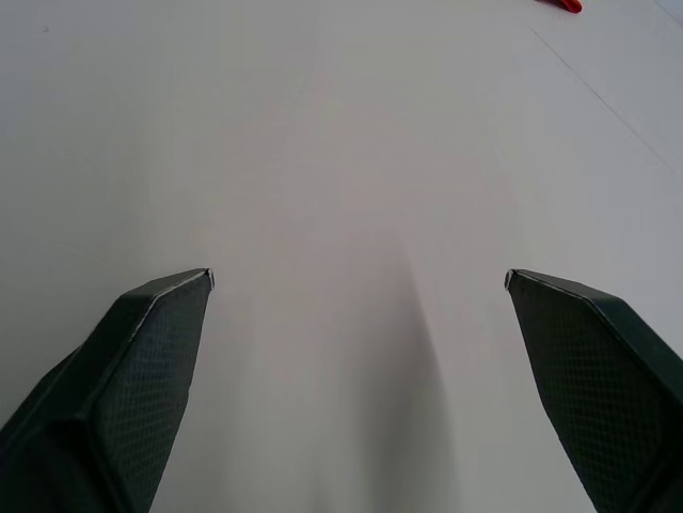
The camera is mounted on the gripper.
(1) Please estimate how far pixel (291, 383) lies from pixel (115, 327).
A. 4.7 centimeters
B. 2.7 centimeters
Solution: A
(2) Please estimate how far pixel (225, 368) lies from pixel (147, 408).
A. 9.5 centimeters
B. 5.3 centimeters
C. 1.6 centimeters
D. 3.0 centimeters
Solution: D
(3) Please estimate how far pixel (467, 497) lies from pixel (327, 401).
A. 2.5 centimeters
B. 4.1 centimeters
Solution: B
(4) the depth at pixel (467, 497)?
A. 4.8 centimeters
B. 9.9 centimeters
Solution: B
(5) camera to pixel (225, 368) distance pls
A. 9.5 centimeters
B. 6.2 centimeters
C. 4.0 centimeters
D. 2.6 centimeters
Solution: A
